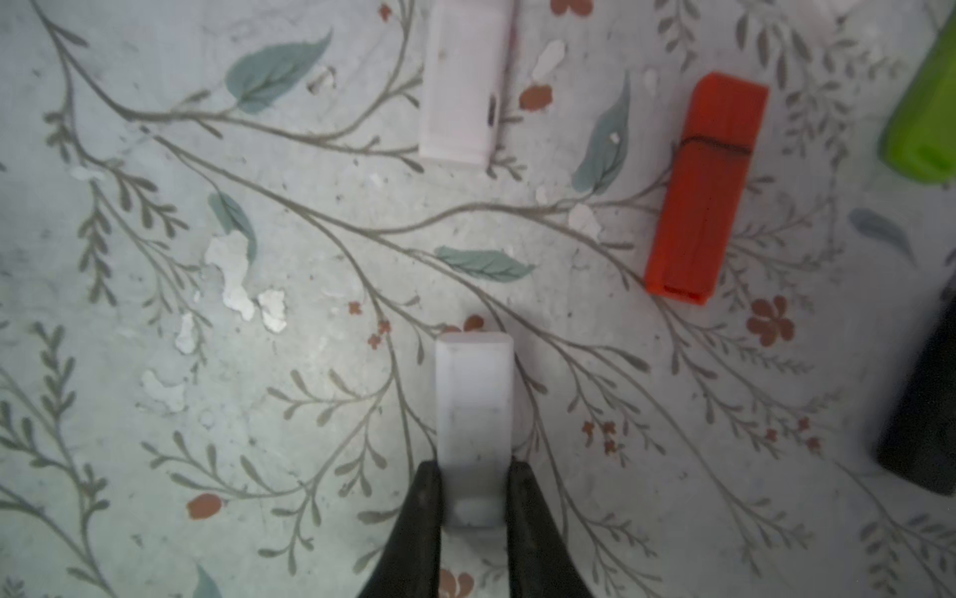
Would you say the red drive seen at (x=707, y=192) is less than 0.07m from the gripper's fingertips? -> no
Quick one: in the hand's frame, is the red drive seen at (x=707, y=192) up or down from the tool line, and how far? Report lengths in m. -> Shift 0.071m up.
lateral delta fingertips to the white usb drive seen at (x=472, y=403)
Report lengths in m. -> About 0.001m left.
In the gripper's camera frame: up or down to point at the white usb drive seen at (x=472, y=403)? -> Looks like up.
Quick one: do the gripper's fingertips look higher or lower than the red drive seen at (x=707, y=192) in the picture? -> The gripper's fingertips are lower in the picture.
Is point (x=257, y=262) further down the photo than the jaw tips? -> No.
